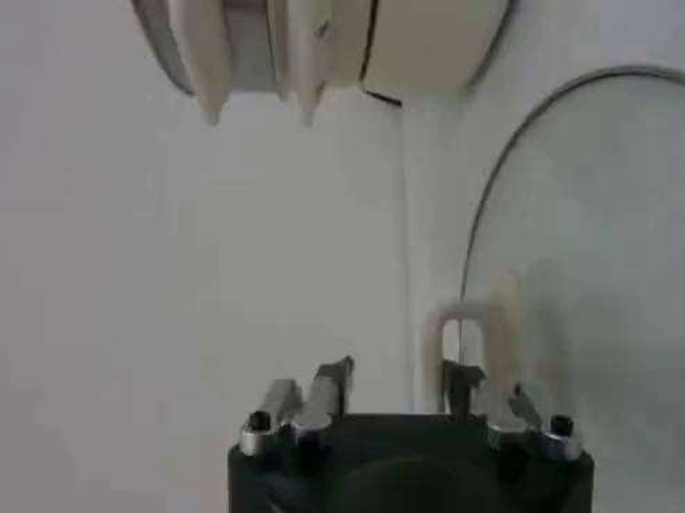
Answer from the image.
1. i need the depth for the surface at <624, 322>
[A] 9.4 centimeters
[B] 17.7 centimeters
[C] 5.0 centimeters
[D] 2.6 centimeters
[B]
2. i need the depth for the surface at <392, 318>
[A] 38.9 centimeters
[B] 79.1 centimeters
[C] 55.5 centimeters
[C]
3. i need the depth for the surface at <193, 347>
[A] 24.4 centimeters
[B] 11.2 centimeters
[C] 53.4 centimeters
[C]
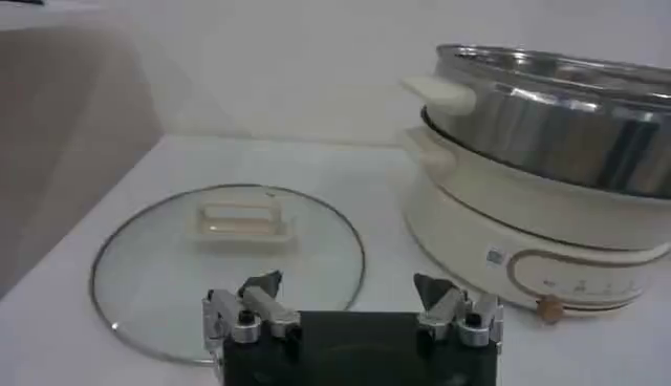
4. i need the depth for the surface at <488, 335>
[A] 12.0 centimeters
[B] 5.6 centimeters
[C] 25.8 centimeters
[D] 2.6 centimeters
[A]
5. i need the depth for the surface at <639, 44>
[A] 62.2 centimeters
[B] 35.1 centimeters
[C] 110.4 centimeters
[A]
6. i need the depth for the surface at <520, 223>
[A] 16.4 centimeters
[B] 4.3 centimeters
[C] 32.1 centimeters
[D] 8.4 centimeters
[C]
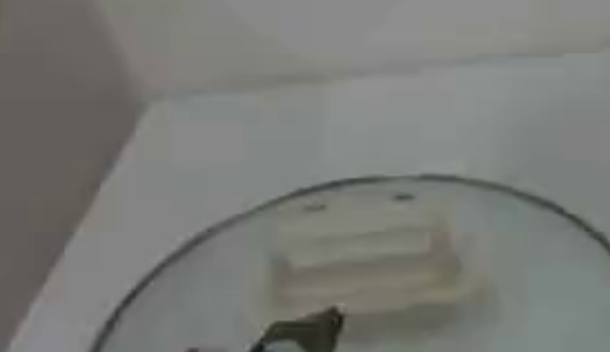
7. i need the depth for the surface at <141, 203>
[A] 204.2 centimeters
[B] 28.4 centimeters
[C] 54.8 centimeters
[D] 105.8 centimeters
[C]
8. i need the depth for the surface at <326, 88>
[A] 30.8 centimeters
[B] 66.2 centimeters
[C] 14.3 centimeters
[B]
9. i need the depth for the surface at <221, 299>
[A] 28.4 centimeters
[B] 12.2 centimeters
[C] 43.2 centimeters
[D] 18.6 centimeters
[C]
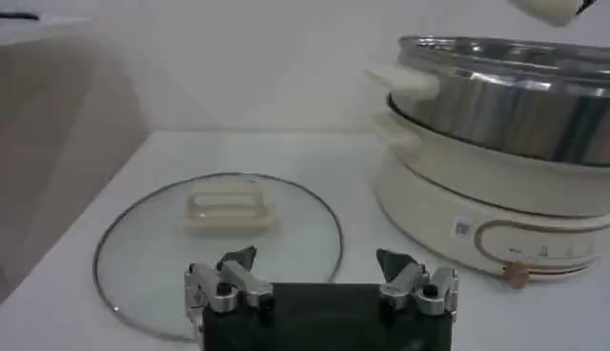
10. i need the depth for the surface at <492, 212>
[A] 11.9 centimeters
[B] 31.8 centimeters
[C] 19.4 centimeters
[B]
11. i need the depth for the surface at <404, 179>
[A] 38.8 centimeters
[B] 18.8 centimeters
[A]
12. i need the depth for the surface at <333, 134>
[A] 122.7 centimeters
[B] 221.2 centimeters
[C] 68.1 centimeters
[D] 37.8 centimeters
[C]
